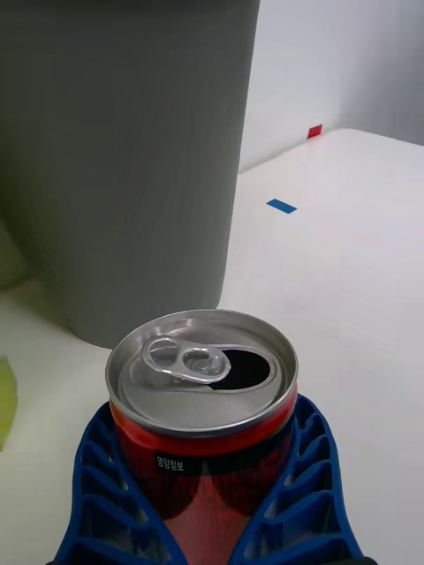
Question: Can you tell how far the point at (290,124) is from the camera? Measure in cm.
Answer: 56.2 cm.

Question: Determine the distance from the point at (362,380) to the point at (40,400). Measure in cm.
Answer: 24.0 cm.

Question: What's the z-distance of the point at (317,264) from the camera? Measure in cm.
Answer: 36.4 cm.

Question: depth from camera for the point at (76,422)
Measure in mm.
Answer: 240 mm.

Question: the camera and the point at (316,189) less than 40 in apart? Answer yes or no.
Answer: Yes.

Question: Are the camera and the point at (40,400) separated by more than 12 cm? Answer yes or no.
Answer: Yes.

